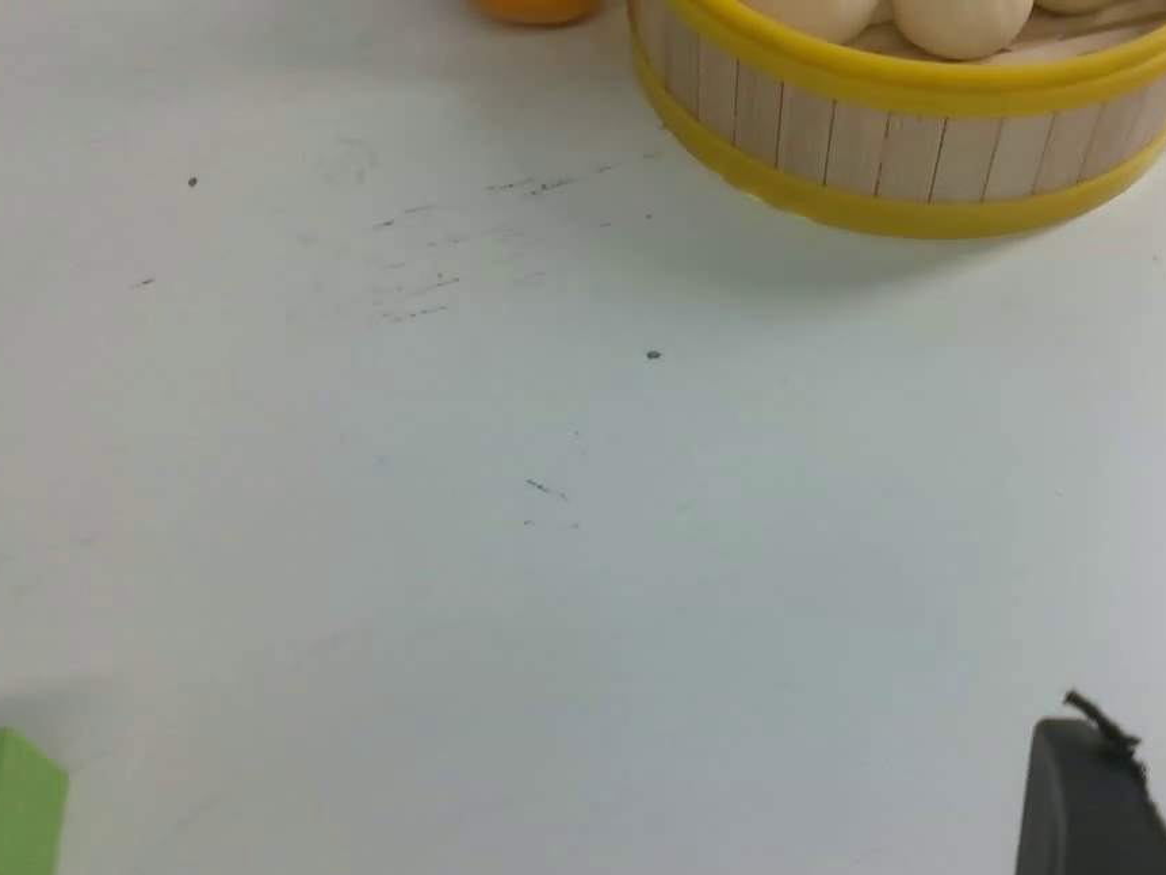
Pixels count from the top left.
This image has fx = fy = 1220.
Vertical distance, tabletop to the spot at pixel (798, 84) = 5.4 cm.
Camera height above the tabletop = 31.1 cm.
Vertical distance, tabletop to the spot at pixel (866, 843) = 0.0 cm.
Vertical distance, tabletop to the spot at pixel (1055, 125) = 4.9 cm.
